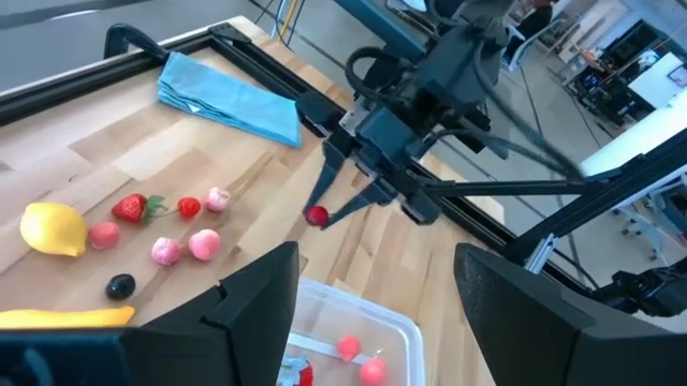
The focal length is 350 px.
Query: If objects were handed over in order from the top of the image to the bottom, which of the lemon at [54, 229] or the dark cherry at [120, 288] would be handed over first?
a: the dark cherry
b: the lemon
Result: b
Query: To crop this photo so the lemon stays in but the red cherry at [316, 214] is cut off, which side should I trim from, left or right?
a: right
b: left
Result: a
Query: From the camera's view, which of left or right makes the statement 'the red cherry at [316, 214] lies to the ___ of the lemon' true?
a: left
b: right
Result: b
